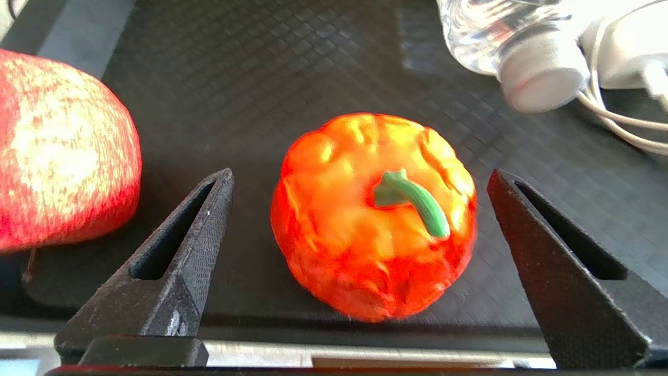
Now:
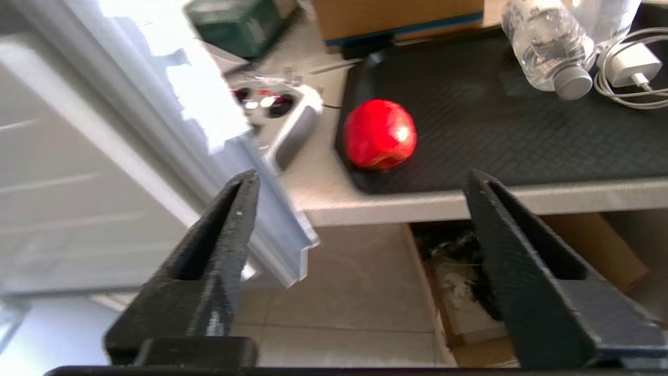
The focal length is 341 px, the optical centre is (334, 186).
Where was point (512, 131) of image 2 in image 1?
hidden
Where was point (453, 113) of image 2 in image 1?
[286, 92]
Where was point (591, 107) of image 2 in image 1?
[556, 128]
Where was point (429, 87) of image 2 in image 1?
[252, 21]
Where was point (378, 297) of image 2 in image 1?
hidden
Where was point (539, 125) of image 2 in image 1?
hidden
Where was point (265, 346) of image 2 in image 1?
hidden
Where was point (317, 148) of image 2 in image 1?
out of view
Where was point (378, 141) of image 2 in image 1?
out of view
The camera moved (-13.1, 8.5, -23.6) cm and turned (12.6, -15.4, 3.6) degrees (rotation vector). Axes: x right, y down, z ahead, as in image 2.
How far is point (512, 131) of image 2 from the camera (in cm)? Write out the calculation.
Same point in image 1: hidden, so can't triangulate
Estimated depth ≈ 39.5 cm
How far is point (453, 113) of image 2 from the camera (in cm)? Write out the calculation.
Same point in image 1: (286, 92)
Lens distortion: small
Corrected for the turn = (286, 92) rotated by (-12.6, 15.4, -3.6) degrees = (375, 170)
Parallax in x = 375 - 453 = -78 px
Pixels from centre = 375 - 334 = 41 px
Depth = (focal length * move right - pixels from centre * move ahead) / parallax = (341 * (-13.1) - 41 * (-23.6)) / (-78) = (-4467.1 - (-967.6)) / (-78) = -3499.5 / (-78) = 44.9 cm
